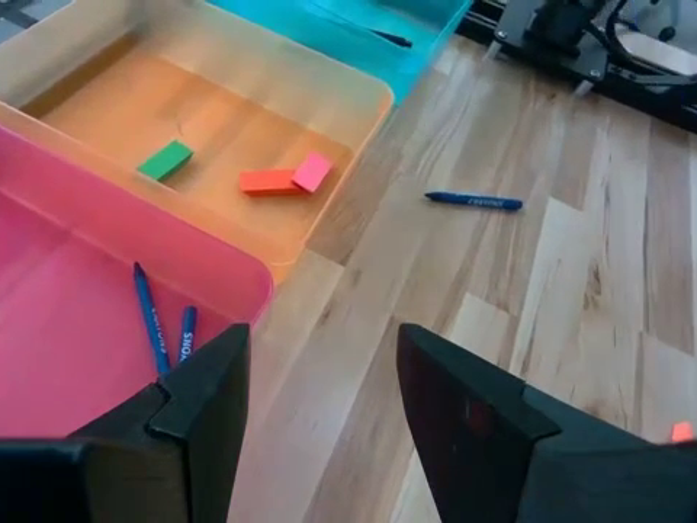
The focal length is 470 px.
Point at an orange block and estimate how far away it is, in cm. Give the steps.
Pixel: (267, 182)
Edges: (240, 183), (294, 183)
Span in the image = 294 - 240 = 54 px
True span ≈ 4.2 cm
Depth = focal length × true span / span in the image = 470 × 4.2 / 54 = 36.6 cm
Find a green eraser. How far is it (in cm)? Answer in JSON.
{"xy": [174, 154], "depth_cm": 36.5}
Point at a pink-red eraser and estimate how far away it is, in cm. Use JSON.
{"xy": [312, 169], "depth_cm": 37.6}
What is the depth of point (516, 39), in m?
0.517
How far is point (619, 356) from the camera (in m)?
0.340
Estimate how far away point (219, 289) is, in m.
0.296
